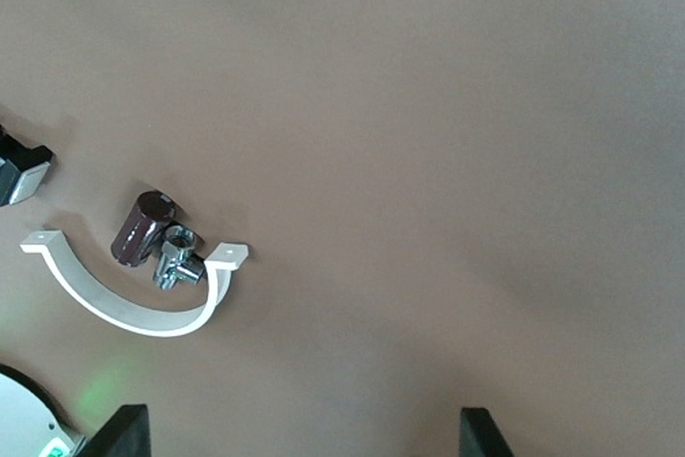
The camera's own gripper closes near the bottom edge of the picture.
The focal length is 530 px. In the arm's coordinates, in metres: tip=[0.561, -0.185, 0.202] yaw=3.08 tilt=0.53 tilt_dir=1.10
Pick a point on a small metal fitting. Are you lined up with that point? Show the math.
Small metal fitting: pixel (181, 260)
Going straight down, the gripper lands at: (394, 160)
Offset right in the image ≈ -0.159 m
Offset up in the image ≈ -0.091 m
Image right, in the arm's axes = (cos(yaw), sin(yaw)) = (cos(3.08), sin(3.08)) = (-0.998, 0.062)
Image up, in the arm's axes = (-sin(yaw), cos(yaw)) = (-0.062, -0.998)
Move = offset right · image right + offset up · image up = -0.159 · (-0.998, 0.062) + (-0.091) · (-0.062, -0.998) = (0.164, 0.081) m
Target = tip + move = (0.561, -0.185) + (0.164, 0.081) = (0.725, -0.104) m
Distance to move = √(0.164² + 0.081²) = 0.183 m
Lined up (within 0.02 m)? 0.183 ≥ 0.02, so no
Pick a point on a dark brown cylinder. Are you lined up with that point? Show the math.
Dark brown cylinder: pixel (144, 226)
Going straight down, the gripper lands at: (394, 160)
Offset right in the image ≈ -0.177 m
Offset up in the image ≈ -0.056 m
Image right, in the arm's axes = (cos(yaw), sin(yaw)) = (cos(3.08), sin(3.08)) = (-0.998, 0.062)
Image up, in the arm's axes = (-sin(yaw), cos(yaw)) = (-0.062, -0.998)
Move = offset right · image right + offset up · image up = -0.177 · (-0.998, 0.062) + (-0.056) · (-0.062, -0.998) = (0.180, 0.045) m
Target = tip + move = (0.561, -0.185) + (0.180, 0.045) = (0.741, -0.140) m
Distance to move = √(0.180² + 0.045²) = 0.186 m
Lined up (within 0.02 m)? 0.186 ≥ 0.02, so no
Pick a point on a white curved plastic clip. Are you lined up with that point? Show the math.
White curved plastic clip: pixel (135, 314)
Going straight down, the gripper lands at: (394, 160)
Offset right in the image ≈ -0.223 m
Offset up in the image ≈ -0.165 m
Image right, in the arm's axes = (cos(yaw), sin(yaw)) = (cos(3.08), sin(3.08)) = (-0.998, 0.062)
Image up, in the arm's axes = (-sin(yaw), cos(yaw)) = (-0.062, -0.998)
Move = offset right · image right + offset up · image up = -0.223 · (-0.998, 0.062) + (-0.165) · (-0.062, -0.998) = (0.233, 0.151) m
Target = tip + move = (0.561, -0.185) + (0.233, 0.151) = (0.794, -0.034) m
Distance to move = √(0.233² + 0.151²) = 0.278 m
Lined up (within 0.02 m)? 0.278 ≥ 0.02, so no
